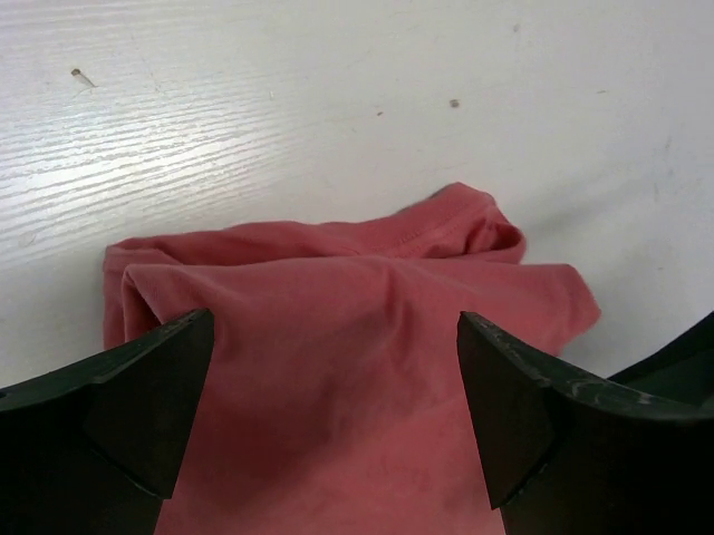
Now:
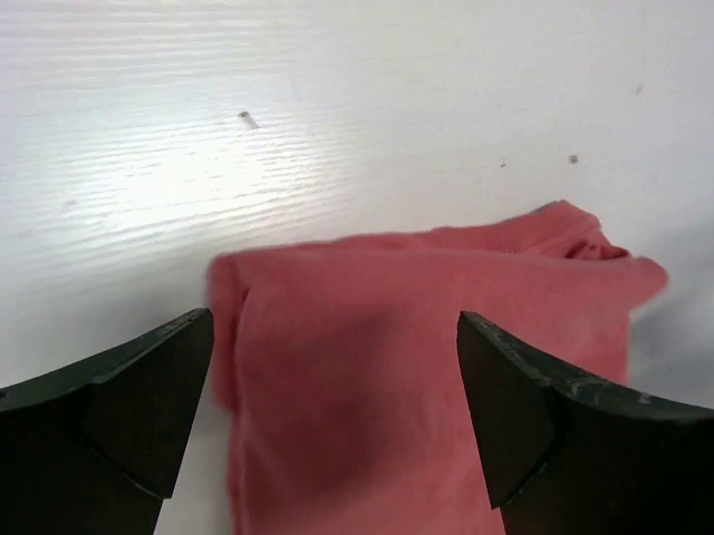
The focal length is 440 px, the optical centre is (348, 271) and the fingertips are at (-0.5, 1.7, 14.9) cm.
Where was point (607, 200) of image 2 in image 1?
[491, 148]
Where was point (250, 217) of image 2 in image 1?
[100, 186]
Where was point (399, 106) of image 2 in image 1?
[259, 55]
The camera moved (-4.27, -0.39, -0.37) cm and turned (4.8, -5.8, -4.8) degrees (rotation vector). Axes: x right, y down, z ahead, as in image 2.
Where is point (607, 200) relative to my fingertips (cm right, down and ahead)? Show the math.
In image 1: (491, 148)
Lens distortion: small
Without the rotation = (491, 148) rotated by (-4.8, 5.8, 4.8) degrees = (547, 197)
Parallax in x = 547 - 607 = -60 px
Pixels from centre = 547 - 348 = 199 px
Depth = (focal length · move right - pixels from centre · move ahead) / parallax = (440 · (-4.27) - 199 · (-0.37)) / (-60) = (-1878.8 - (-73.63)) / (-60) = -1805.17 / (-60) = 30.1 cm
Right of the camera ≈ 17.9 cm
Down from the camera ≈ -5.0 cm
Offset = (right, down, depth) - fingertips = (17.9, -5.0, 30.1) - (-0.5, 1.7, 14.9) = (18.4, -6.7, 15.2) cm
Between the fingers? no
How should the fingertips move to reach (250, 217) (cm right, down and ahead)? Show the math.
In image 1: (100, 186)
Lens distortion: small
Without the rotation = (100, 186) rotated by (-4.8, 5.8, 4.8) degrees = (164, 210)
Parallax in x = 164 - 250 = -86 px
Pixels from centre = 164 - 348 = -184 px
Depth = (focal length · move right - pixels from centre · move ahead) / parallax = (440 · (-4.27) - (-184) · (-0.37)) / (-86) = (-1878.8 - 68.08) / (-86) = -1946.88 / (-86) = 22.6 cm
Right of the camera = (x - centre x) · depth / focal length = (250 - 348) · 22.6 / 440 = -5.0 cm
Down from the camera = (y - centre y) · depth / focal length = (217 - 271) · 22.6 / 440 = -2.8 cm
Offset = (right, down, depth) - fingertips = (-5.0, -2.8, 22.6) - (-0.5, 1.7, 14.9) = (-4.5, -4.5, 7.7) cm
Between the fingers? no
